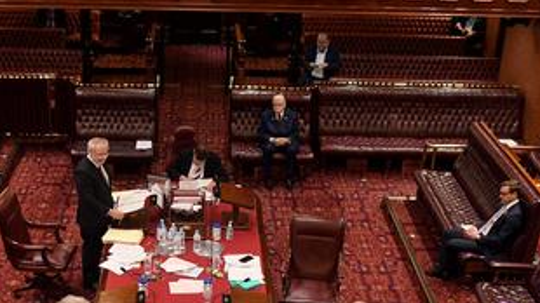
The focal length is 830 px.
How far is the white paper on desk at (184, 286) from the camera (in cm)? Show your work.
Opposite edges: (168, 286), (204, 286)
Actual size ≈ 32.2 cm
Size in the image = 204 - 168 = 36 px
Depth = focal length · actual size / size in the image = 830 · 32.2 / 36 = 742.4 cm
